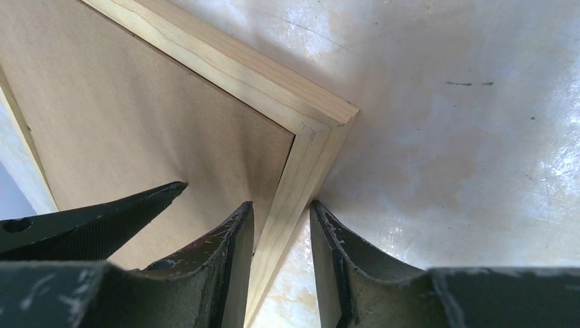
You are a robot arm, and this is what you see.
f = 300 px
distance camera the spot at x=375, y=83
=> The distance from the camera to the spot at x=375, y=83 is 103 millimetres.
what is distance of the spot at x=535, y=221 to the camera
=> As far as I can tell, the spot at x=535, y=221 is 97 millimetres from the camera.
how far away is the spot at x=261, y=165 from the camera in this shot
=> The range from the camera to the spot at x=261, y=165 is 139 millimetres.
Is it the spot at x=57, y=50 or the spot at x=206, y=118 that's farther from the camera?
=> Measured from the camera, the farther of the spot at x=57, y=50 and the spot at x=206, y=118 is the spot at x=57, y=50.
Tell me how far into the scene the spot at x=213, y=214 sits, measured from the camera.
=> The spot at x=213, y=214 has a depth from the camera of 191 millimetres.
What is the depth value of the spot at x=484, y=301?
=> As far as I can tell, the spot at x=484, y=301 is 31 millimetres from the camera.
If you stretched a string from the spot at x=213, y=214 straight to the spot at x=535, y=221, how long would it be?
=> A string stretched from the spot at x=213, y=214 to the spot at x=535, y=221 would measure 162 millimetres.
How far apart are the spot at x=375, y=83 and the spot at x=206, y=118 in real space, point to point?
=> Straight-line distance, the spot at x=375, y=83 to the spot at x=206, y=118: 81 millimetres.
